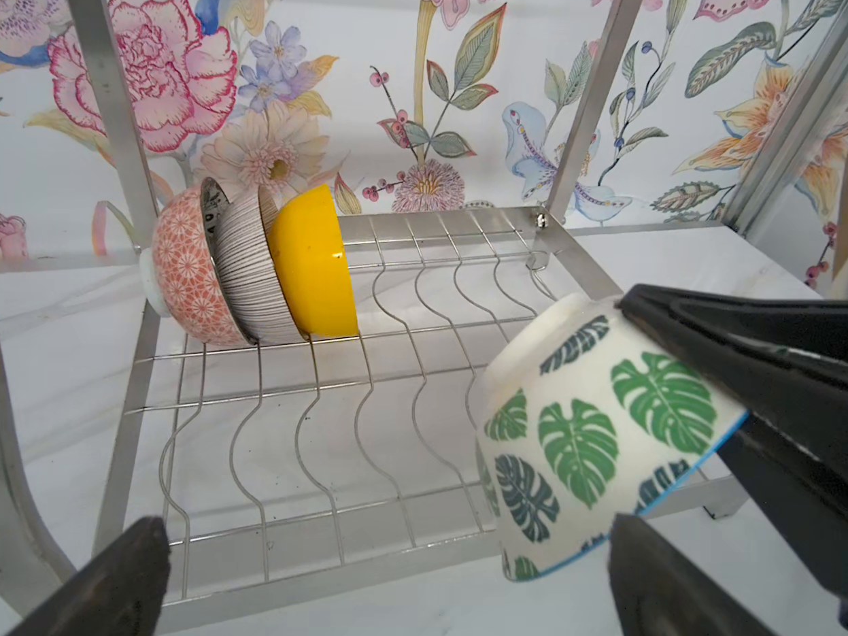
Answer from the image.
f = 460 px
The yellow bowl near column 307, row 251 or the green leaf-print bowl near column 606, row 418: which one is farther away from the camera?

The yellow bowl

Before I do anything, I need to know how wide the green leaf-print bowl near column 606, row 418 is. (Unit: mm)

About 68 mm

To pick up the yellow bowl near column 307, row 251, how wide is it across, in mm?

About 46 mm

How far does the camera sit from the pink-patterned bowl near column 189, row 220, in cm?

About 28.1 cm

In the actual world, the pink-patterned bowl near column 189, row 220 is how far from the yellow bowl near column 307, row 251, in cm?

About 7.3 cm

